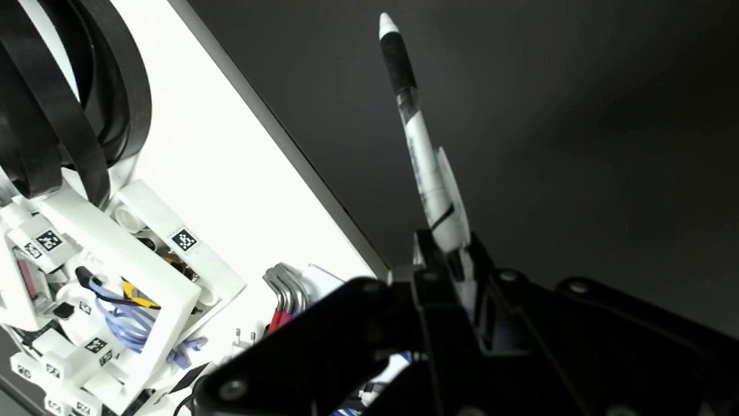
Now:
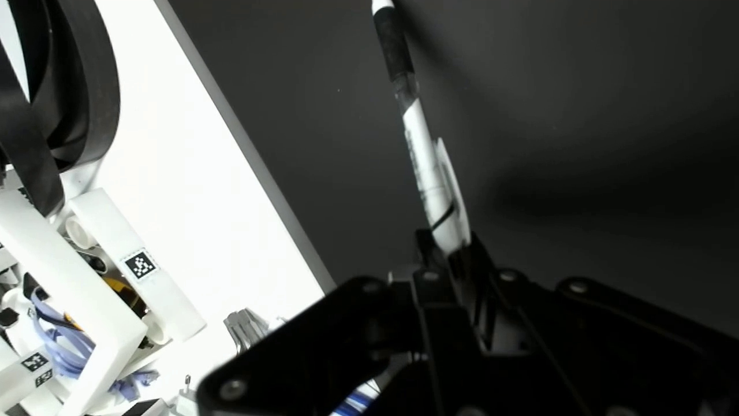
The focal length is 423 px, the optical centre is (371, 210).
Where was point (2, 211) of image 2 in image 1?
[66, 206]
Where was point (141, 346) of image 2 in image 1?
[193, 312]
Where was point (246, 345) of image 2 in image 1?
[286, 295]
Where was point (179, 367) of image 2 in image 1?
[228, 323]
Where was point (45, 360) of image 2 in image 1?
[104, 343]
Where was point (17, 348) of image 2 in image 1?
[73, 339]
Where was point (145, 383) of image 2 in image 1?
[196, 349]
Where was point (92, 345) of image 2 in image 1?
[151, 316]
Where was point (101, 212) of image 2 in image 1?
[144, 199]
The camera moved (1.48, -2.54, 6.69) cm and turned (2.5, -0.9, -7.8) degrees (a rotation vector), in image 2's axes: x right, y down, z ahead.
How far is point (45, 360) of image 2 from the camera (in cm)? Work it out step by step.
In image 1: (104, 343)
Lens distortion: small
Corrected for the turn = (104, 343) rotated by (-2.5, 0.9, 7.8) degrees = (93, 325)
Parallax in x = 93 - 45 = 48 px
Pixels from centre = 93 - 371 = -278 px
Depth = (focal length · move right - pixels from centre · move ahead) / parallax = (423 · 1.48 - (-278) · 6.69) / 48 = (626.04 - (-1859.82)) / 48 = 2485.86 / 48 = 51.8 cm
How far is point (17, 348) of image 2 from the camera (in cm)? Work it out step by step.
In image 1: (73, 339)
Lens distortion: small
Corrected for the turn = (73, 339) rotated by (-2.5, 0.9, 7.8) degrees = (63, 316)
Parallax in x = 63 - 17 = 46 px
Pixels from centre = 63 - 371 = -308 px
Depth = (focal length · move right - pixels from centre · move ahead) / parallax = (423 · 1.48 - (-308) · 6.69) / 46 = (626.04 - (-2060.52)) / 46 = 2686.56 / 46 = 58.4 cm
